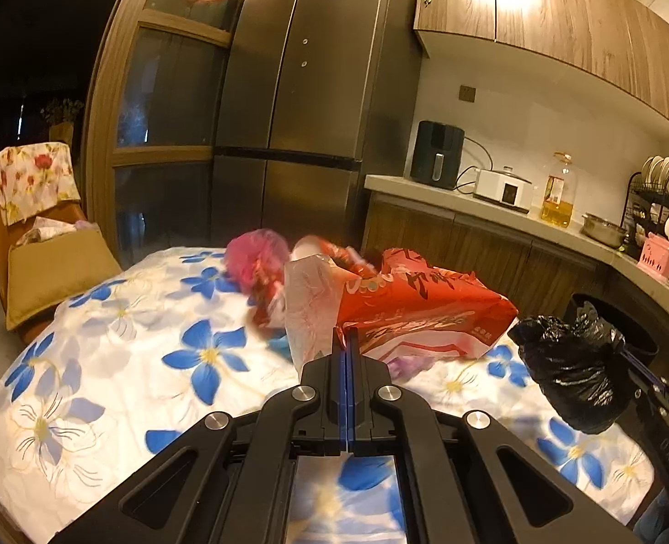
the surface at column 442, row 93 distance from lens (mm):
1212
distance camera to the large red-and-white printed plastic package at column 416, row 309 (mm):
125
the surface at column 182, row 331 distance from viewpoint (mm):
273
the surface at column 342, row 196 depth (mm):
926
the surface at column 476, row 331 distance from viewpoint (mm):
154
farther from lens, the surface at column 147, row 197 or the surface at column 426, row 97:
surface at column 426, row 97
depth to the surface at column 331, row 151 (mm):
889
